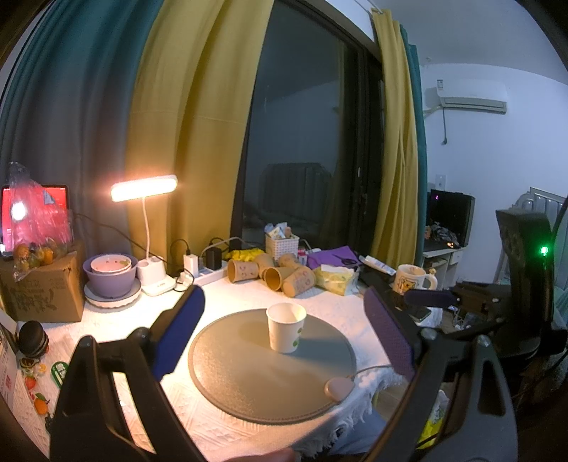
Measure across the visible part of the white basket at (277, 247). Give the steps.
Physical size ≈ 11.6 cm
Edge pixels: (266, 248), (298, 247)
Apparent size = sqrt((298 - 266)^2 + (248 - 247)^2) = 32 px
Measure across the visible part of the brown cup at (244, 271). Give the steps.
Physical size ≈ 10.0 cm
Edge pixels: (227, 271), (258, 271)
Apparent size = 258 - 227 = 31 px
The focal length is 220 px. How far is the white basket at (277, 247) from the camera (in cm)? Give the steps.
Distance from the camera = focal length * physical size / apparent size = 220 * 11.6 / 32 = 79.8 cm
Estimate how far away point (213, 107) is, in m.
0.54
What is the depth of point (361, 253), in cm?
133.7
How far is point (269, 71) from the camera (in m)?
0.76
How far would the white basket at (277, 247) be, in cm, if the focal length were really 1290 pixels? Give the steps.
Distance from the camera = focal length * physical size / apparent size = 1290 * 11.6 / 32 = 467.6 cm
